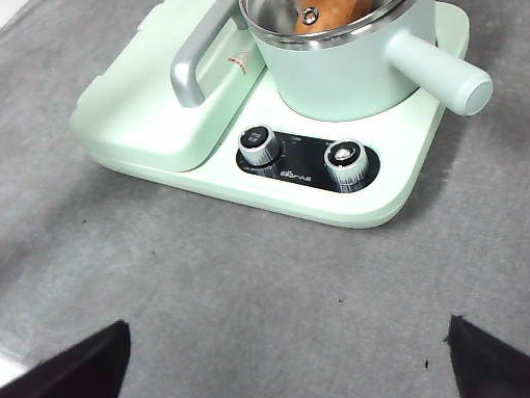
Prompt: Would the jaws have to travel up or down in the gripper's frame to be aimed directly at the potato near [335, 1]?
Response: The gripper should go up.

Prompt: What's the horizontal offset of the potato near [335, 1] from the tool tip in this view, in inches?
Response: Best guess: 1.5 in right.

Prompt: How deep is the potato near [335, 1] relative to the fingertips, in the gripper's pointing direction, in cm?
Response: Approx. 31.7 cm.

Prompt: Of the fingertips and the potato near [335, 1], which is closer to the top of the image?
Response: The potato near [335, 1] is nearer the top of the image than the fingertips.

